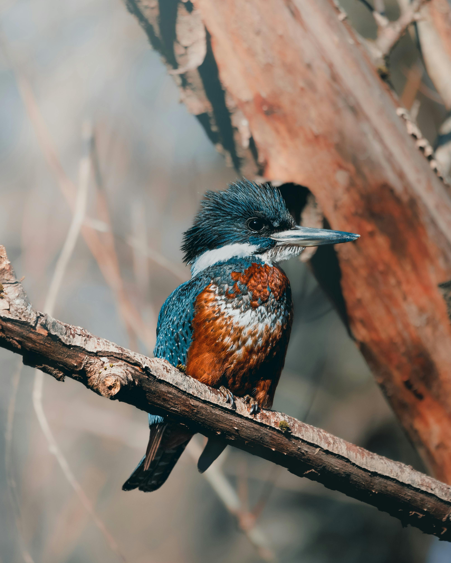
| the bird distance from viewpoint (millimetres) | 471 |
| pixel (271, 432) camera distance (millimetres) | 434 |
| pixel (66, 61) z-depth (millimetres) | 647 |
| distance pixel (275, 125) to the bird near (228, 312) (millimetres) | 246 |
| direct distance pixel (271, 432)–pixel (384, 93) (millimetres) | 407 |
